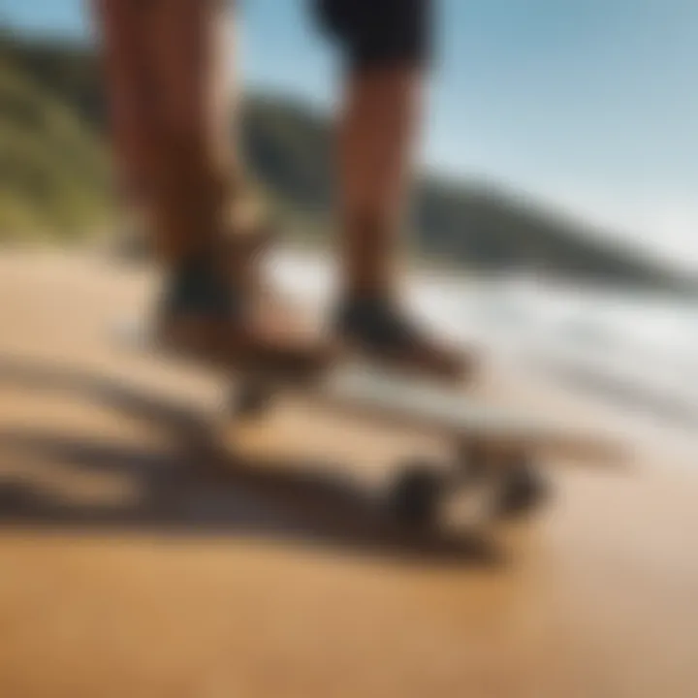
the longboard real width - 19 centimeters
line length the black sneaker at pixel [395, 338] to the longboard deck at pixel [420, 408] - 10 centimeters
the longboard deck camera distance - 220 centimeters
